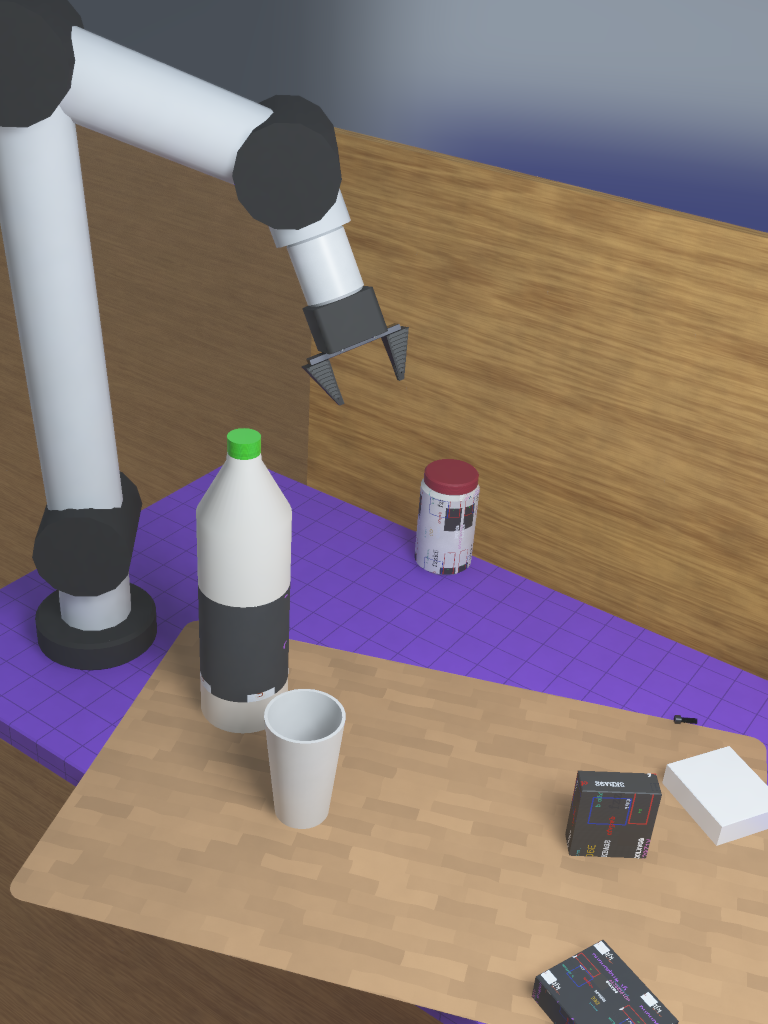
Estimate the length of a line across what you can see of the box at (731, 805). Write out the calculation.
True size ≈ 9.0 cm
Opposite edges: (691, 757), (755, 832)
Size in the image = √((755 − 691)² + (832 − 757)²) = 99 px
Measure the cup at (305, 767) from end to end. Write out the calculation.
True size ≈ 12.7 cm
Opposite edges: (305, 689), (305, 828)
Size in the image = 828 − 689 = 139 px
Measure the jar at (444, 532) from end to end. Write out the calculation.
True size ≈ 13.8 cm
Opposite edges: (440, 574), (453, 459)
Size in the image = √((453 − 440)² + (574 − 459)²) = 116 px
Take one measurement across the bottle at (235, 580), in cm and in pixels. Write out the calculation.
True size ≈ 8.4 cm
Opposite edges: (198, 580), (289, 580)
Size in the image = 289 − 198 = 91 px
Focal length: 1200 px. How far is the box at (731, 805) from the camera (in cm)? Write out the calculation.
Distance from the camera = focal length × true size / size in the image = 1200 × 9.0 / 99 = 109.1 cm
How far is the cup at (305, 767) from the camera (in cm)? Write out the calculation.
Distance from the camera = focal length × true size / size in the image = 1200 × 12.7 / 139 = 109.6 cm
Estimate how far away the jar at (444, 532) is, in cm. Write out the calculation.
Distance from the camera = focal length × true size / size in the image = 1200 × 13.8 / 116 = 142.8 cm
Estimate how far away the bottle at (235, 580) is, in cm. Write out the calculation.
Distance from the camera = focal length × true size / size in the image = 1200 × 8.4 / 91 = 110.8 cm
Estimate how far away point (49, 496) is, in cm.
118.5
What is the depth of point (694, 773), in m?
1.141
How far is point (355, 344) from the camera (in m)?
1.133
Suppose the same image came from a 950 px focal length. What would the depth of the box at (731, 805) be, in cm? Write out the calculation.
Distance from the camera = focal length × true size / size in the image = 950 × 9.0 / 99 = 86.4 cm
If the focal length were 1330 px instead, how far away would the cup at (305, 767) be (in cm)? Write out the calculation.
Distance from the camera = focal length × true size / size in the image = 1330 × 12.7 / 139 = 121.5 cm
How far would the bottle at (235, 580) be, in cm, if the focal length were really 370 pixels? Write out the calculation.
Distance from the camera = focal length × true size / size in the image = 370 × 8.4 / 91 = 34.2 cm
